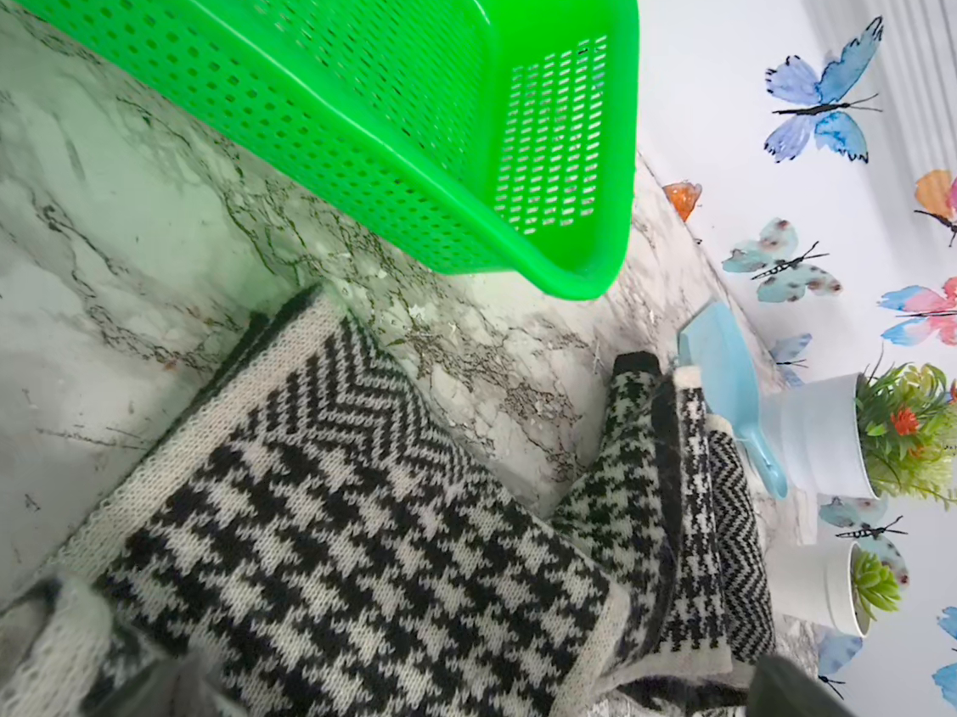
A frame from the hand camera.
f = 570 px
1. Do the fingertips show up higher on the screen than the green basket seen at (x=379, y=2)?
no
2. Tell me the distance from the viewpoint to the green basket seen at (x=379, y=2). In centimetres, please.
33.4
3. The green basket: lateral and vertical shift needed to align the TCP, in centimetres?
left 4.6 and up 11.1
